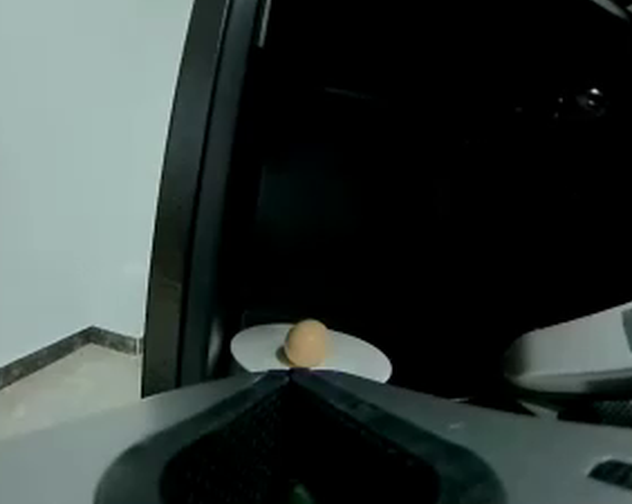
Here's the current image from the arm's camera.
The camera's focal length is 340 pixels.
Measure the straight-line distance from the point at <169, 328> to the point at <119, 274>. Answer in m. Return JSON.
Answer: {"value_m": 1.510}
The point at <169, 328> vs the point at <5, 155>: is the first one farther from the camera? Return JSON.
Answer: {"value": false}
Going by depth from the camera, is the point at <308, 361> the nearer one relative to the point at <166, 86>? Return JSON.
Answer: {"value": true}
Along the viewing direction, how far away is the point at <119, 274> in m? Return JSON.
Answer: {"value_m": 1.425}
